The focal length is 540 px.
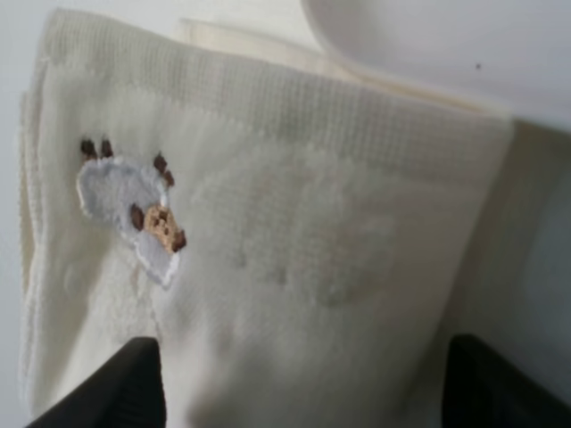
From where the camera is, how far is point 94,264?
0.157 meters

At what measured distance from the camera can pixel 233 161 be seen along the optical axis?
11.6 centimetres

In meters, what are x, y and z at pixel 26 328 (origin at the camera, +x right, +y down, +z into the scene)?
(-0.080, 0.035, 0.170)

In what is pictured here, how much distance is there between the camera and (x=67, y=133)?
0.147 m

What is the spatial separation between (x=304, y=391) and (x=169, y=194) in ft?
0.187

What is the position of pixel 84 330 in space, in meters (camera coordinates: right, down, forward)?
(-0.060, 0.034, 0.164)

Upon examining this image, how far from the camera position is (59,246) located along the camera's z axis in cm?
15.7

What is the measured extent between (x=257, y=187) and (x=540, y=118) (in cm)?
5.4

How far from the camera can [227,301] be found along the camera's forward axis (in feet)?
0.402

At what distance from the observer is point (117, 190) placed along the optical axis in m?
0.145

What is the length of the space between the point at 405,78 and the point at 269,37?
4.2 cm

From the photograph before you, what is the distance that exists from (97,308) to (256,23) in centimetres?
9.2

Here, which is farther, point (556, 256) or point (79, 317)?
point (79, 317)

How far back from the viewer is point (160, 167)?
0.443 feet

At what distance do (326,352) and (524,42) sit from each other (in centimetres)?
7.0

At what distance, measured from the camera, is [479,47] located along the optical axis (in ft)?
0.344

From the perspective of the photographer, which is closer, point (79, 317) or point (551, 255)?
point (551, 255)

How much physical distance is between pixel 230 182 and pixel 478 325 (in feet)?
0.192

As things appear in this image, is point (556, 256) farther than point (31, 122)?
No

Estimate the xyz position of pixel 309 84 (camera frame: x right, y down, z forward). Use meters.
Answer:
(0.004, -0.025, 0.101)

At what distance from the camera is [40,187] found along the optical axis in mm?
155
